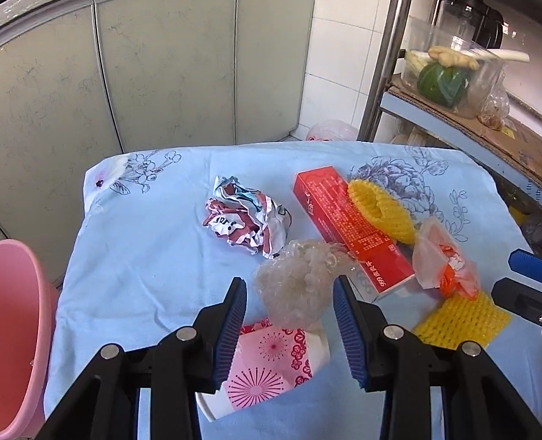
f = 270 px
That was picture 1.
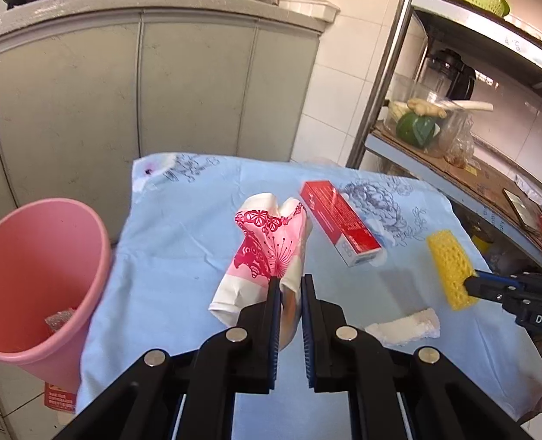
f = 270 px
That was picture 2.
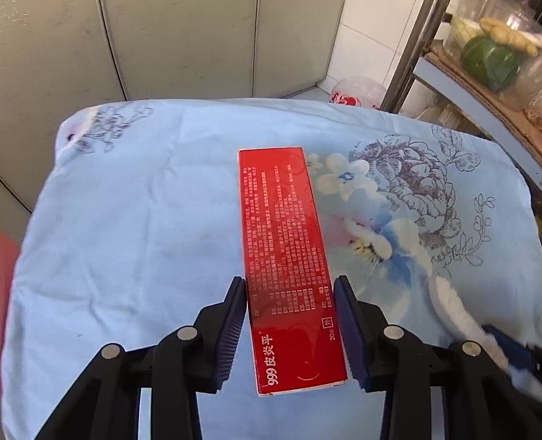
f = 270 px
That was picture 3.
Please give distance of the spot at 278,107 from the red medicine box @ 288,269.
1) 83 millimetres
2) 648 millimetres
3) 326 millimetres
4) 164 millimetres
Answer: 4) 164 millimetres
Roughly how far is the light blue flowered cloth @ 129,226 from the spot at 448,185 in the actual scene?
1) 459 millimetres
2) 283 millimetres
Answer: 2) 283 millimetres
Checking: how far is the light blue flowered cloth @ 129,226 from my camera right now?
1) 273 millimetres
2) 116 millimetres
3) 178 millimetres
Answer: 3) 178 millimetres
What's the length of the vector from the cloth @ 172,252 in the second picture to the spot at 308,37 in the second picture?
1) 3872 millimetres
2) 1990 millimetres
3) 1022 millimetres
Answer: 3) 1022 millimetres
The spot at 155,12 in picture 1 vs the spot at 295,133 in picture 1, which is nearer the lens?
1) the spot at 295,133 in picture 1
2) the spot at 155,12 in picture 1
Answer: 2) the spot at 155,12 in picture 1
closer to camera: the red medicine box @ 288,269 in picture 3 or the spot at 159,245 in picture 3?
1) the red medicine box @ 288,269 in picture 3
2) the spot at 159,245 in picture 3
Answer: 1) the red medicine box @ 288,269 in picture 3
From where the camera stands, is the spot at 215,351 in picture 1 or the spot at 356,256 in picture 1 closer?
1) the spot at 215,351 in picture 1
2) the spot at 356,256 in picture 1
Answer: 1) the spot at 215,351 in picture 1
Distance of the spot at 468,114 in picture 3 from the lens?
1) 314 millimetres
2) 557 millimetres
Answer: 1) 314 millimetres
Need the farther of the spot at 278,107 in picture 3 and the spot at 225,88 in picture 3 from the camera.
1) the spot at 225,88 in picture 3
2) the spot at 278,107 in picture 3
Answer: 1) the spot at 225,88 in picture 3
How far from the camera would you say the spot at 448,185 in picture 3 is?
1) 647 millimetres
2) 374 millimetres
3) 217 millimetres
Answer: 3) 217 millimetres
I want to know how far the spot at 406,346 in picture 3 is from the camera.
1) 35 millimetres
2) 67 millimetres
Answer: 2) 67 millimetres
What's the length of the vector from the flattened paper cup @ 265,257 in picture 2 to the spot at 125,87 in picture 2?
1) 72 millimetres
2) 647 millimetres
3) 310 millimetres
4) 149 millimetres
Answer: 2) 647 millimetres
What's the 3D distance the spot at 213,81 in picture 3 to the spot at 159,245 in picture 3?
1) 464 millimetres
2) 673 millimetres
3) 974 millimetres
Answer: 2) 673 millimetres
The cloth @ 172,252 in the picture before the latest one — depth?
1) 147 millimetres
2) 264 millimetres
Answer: 2) 264 millimetres
